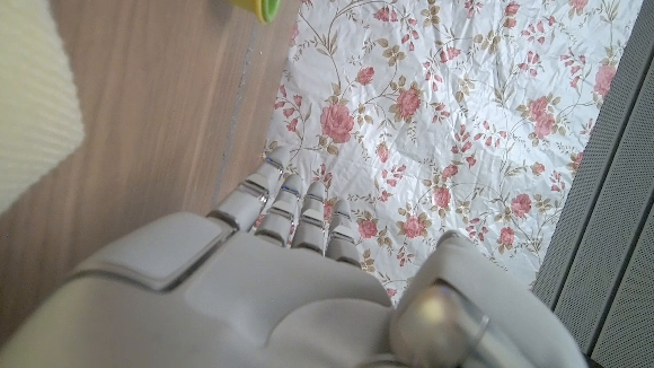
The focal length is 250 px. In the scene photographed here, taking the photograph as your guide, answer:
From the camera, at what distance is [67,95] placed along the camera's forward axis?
7.8 centimetres

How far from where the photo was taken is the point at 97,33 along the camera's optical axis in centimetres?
10.7

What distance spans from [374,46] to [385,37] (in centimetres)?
3.0

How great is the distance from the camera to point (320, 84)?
0.569 metres

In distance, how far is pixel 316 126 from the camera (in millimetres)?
578

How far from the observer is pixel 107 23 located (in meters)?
0.111

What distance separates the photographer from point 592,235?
1.174 metres

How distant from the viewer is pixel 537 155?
2.120 feet

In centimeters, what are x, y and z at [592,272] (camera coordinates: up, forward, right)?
(-38.5, 113.4, 124.5)

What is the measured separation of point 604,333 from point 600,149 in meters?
0.804

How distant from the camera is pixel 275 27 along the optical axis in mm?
387

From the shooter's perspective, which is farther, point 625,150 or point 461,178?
point 625,150

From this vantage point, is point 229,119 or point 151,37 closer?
point 151,37

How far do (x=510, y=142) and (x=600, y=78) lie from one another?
0.286 meters

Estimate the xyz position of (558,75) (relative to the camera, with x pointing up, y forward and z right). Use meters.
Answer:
(0.253, 0.628, 0.587)

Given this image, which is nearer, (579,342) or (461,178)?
(461,178)

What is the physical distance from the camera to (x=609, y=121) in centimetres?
124.1

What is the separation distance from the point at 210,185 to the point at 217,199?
0.137 ft

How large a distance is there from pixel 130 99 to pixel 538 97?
2.710ft

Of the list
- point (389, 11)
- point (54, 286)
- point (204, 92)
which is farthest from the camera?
point (389, 11)

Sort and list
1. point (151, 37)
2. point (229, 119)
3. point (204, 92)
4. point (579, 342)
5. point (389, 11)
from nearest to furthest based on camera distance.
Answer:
point (151, 37) → point (204, 92) → point (229, 119) → point (389, 11) → point (579, 342)

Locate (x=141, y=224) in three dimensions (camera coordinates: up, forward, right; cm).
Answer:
(-2.5, 17.2, -12.6)

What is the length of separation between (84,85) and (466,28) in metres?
0.714
